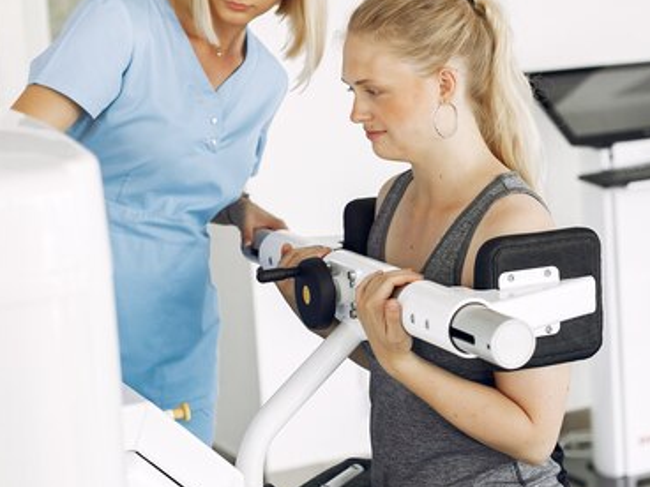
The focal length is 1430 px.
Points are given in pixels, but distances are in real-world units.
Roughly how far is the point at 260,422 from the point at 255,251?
1.81ft

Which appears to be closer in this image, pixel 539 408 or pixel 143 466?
pixel 143 466

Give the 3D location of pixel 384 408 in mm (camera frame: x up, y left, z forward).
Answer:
(-217, -78, 1883)

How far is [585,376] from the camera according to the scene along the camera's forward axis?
14.8 feet

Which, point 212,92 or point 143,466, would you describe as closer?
point 143,466

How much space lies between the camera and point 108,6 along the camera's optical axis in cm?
209

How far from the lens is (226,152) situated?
224 centimetres

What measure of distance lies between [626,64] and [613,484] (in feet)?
4.09

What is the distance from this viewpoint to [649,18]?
14.7 ft

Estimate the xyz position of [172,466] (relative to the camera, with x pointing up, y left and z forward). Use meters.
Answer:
(-0.17, 0.12, 1.13)

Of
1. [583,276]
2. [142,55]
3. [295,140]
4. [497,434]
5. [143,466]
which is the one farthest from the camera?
[295,140]

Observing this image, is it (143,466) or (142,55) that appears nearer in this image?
(143,466)

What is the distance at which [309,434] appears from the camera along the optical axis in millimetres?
4109

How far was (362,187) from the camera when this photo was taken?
4.10 metres

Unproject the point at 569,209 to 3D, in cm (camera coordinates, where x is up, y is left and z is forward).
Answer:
(11, -76, 444)

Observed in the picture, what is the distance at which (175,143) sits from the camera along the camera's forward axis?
2.16m

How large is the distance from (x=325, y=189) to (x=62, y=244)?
3289 mm

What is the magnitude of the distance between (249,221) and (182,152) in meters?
0.15

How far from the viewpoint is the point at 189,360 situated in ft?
7.39

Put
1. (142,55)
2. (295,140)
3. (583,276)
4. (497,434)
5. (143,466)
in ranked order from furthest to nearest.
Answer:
(295,140), (142,55), (497,434), (583,276), (143,466)

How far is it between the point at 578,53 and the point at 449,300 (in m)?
3.29

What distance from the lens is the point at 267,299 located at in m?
3.99

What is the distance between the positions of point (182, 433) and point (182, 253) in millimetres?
1061
